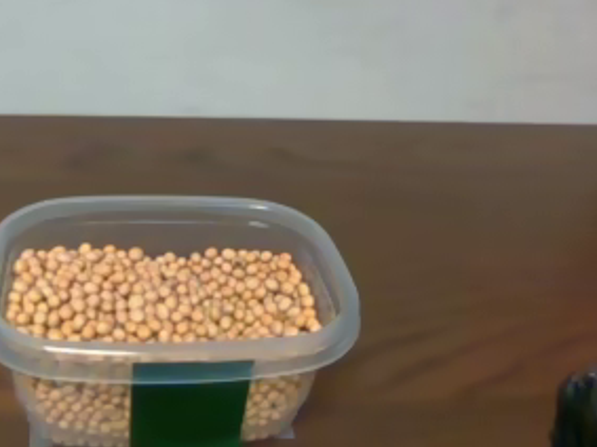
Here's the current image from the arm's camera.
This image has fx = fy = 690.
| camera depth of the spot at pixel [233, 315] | 297 mm |
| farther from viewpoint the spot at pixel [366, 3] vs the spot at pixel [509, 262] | the spot at pixel [366, 3] |
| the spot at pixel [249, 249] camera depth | 353 mm |
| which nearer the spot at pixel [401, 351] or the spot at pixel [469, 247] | the spot at pixel [401, 351] |
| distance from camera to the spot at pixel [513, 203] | 567 mm |
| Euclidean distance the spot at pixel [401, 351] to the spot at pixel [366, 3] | 340 mm |
